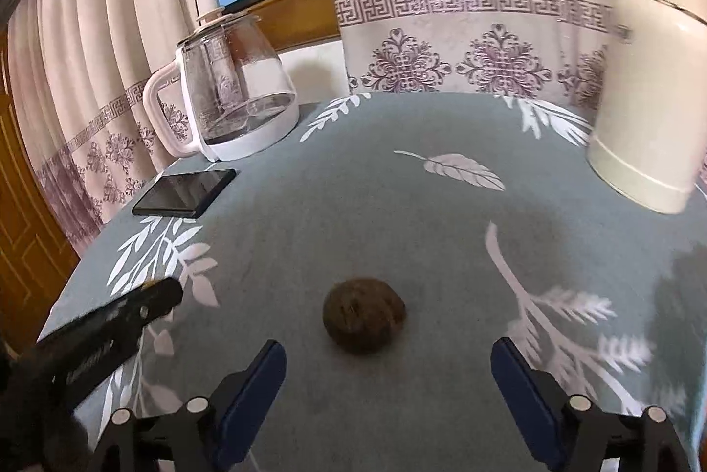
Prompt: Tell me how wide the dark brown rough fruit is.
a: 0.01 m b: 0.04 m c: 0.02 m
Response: b

